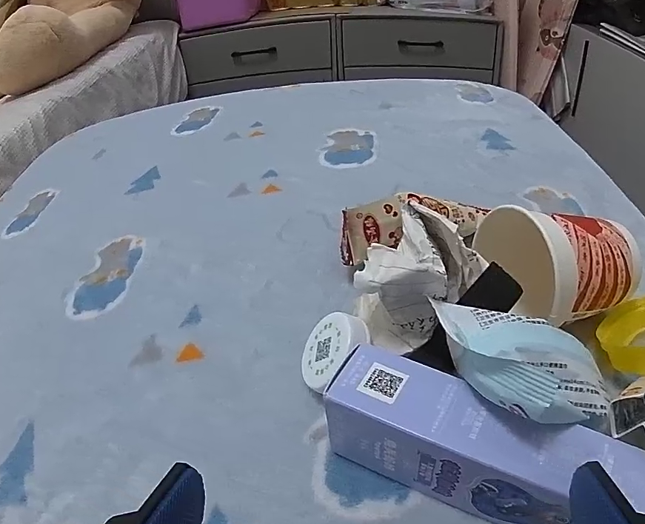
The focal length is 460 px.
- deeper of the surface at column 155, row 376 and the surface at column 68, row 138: the surface at column 68, row 138
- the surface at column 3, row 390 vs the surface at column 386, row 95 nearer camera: the surface at column 3, row 390
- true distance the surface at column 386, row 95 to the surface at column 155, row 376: 17.6 inches
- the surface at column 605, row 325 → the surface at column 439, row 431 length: 5.3 inches
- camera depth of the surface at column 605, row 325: 8.4 inches
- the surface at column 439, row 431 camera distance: 5.7 inches
